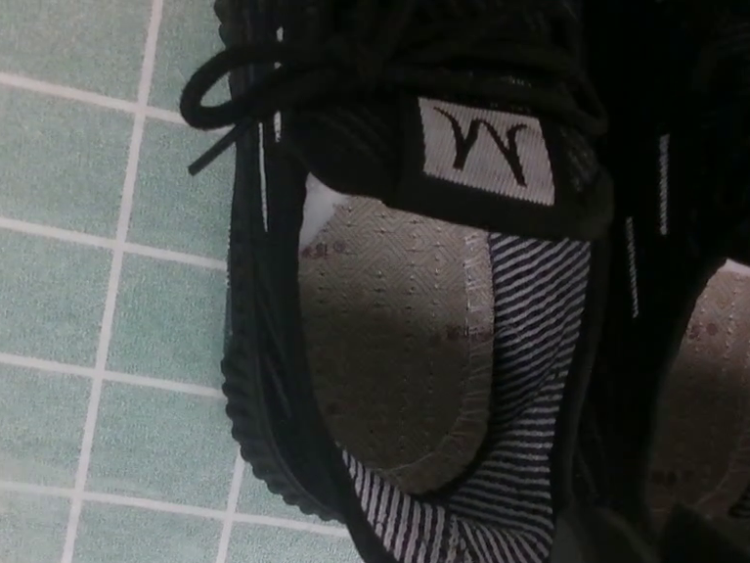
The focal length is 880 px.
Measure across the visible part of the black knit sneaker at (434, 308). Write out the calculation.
Physical span ~ 10.0 cm
Endpoints: (229, 308), (598, 308)
Span in the image = 598 - 229 = 369 px
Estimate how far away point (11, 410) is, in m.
0.27
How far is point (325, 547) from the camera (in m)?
0.30
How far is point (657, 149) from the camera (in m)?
0.21
